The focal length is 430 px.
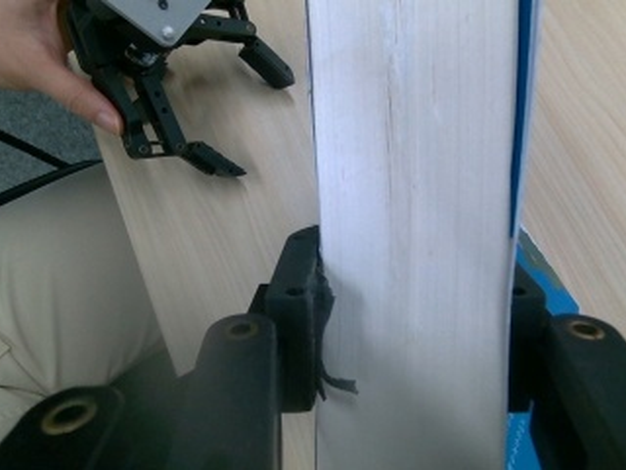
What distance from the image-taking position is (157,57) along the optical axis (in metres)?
0.266

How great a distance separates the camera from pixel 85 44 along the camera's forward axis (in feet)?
0.798

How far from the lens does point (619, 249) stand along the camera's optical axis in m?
0.283

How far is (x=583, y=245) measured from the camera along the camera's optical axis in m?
0.286

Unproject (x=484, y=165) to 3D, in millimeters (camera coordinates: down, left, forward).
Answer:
(-12, -30, 72)

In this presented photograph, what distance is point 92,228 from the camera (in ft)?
1.280

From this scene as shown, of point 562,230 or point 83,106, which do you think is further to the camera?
point 562,230

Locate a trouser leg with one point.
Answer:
[26, 294]

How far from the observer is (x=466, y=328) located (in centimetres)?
7.6

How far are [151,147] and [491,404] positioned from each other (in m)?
0.247

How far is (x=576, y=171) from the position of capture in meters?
0.300

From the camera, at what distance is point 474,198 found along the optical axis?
0.073m

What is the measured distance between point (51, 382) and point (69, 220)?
13.8 centimetres

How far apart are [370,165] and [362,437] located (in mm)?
54

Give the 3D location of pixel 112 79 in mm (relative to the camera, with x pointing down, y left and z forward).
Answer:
(-87, 112, 248)

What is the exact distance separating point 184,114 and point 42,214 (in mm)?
164

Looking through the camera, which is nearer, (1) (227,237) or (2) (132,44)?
(2) (132,44)

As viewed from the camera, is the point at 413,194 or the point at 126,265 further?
the point at 126,265
